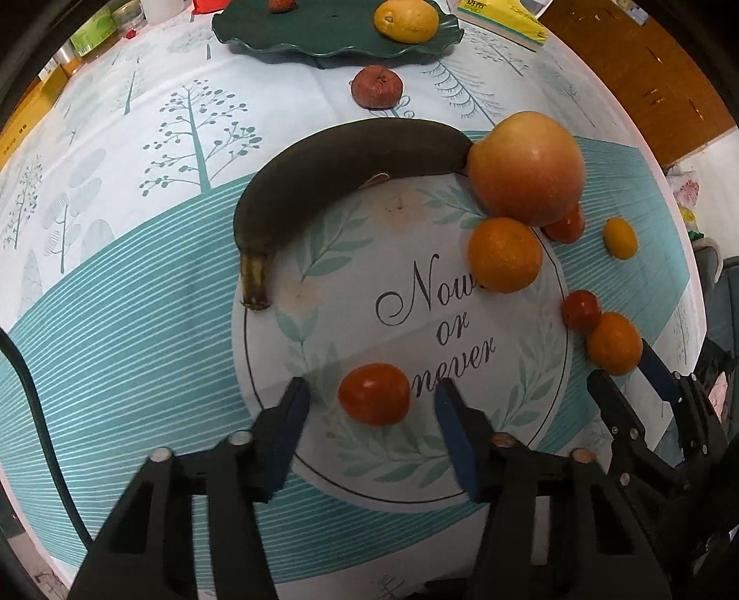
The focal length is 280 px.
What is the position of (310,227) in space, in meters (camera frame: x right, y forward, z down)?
(-0.029, 0.136, -0.043)

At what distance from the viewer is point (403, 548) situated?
0.399 feet

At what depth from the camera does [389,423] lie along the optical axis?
4.50 inches

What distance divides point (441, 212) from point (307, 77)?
0.141 m

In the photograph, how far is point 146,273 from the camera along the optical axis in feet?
0.389

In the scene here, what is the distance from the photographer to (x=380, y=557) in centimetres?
11.9

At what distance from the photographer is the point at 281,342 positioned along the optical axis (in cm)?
12.7

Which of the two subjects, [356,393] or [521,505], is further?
[356,393]

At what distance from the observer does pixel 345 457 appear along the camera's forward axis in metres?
0.125

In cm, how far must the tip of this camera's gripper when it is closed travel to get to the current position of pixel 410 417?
2.7

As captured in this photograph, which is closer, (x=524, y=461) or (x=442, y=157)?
(x=524, y=461)

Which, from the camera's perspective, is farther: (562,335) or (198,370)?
(562,335)

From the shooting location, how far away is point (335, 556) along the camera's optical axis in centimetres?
11.6

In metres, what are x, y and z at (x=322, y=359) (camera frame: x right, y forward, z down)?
(-0.021, 0.129, 0.021)

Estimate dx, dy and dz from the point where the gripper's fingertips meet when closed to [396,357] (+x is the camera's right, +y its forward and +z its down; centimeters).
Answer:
(1.4, 0.4, -1.4)

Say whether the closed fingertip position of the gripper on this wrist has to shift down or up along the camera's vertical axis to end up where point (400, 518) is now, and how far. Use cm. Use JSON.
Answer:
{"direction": "down", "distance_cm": 7.7}

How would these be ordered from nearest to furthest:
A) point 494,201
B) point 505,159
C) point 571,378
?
point 505,159
point 494,201
point 571,378

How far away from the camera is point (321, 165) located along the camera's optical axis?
0.113m

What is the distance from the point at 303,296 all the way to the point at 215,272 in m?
0.047

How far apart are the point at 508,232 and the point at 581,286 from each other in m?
0.100

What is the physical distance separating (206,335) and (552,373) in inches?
7.78

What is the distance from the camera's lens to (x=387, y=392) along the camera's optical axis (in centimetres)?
11.1

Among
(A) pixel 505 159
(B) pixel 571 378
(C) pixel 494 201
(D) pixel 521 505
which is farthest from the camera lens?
(B) pixel 571 378

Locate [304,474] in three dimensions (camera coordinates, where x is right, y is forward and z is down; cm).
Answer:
(-3.1, 12.1, 7.9)

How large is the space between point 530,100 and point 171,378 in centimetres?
36.3

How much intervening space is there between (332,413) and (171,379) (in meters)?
0.084

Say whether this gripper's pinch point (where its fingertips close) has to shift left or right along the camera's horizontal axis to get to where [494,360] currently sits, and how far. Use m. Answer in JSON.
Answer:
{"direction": "right", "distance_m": 0.069}
